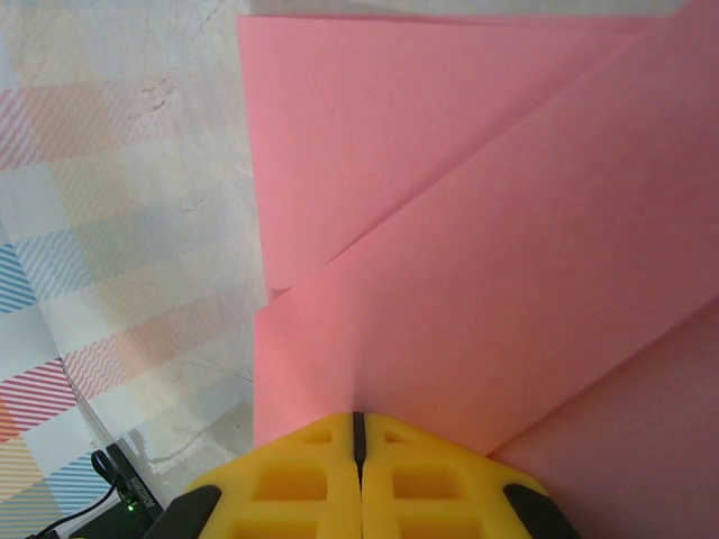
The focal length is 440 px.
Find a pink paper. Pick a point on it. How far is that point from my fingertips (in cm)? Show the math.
Where the fingertips would meet: at (361, 437), depth ≈ 9.3 cm
Pink paper: at (563, 247), depth ≈ 5.0 cm
Ahead = object depth - fingertip depth = 5.0 - 9.3 = -4.3 cm
Right of the fingertips ≈ 2.2 cm
Down from the fingertips ≈ -3.8 cm
Total distance = sqrt(ahead^2 + right^2 + down^2) = sqrt((-4.3)^2 + 2.2^2 + (-3.8)^2) = 6.1 cm
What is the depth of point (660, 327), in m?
0.046
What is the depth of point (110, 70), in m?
0.124
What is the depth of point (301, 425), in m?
0.113
